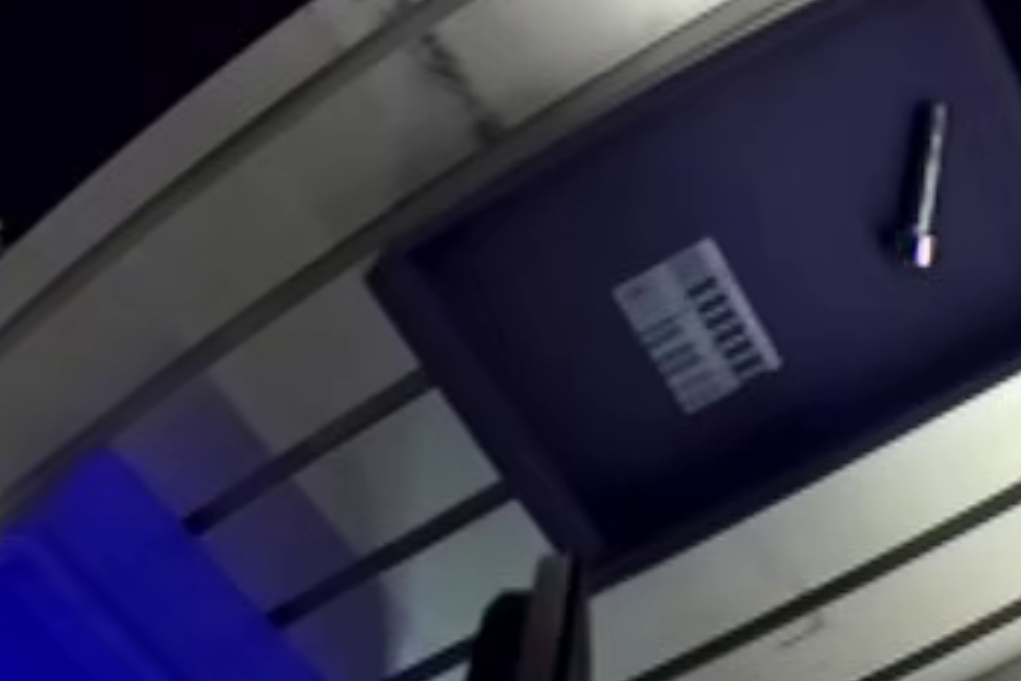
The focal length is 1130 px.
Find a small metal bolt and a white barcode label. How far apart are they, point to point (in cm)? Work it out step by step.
Small metal bolt: pixel (925, 183), depth ≈ 33.3 cm
White barcode label: pixel (693, 327), depth ≈ 36.1 cm
Gap in the image plane ≈ 8.2 cm
Depth gap = 36.1 - 33.3 = 2.8 cm
Total distance = √(gap in the image plane² + depth gap²) = √(8.2² + 2.8²) = 8.7 cm
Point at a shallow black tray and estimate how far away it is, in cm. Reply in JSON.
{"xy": [837, 371], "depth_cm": 36.9}
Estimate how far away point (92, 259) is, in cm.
35.3
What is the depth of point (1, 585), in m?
0.402
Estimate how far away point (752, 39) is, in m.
0.309
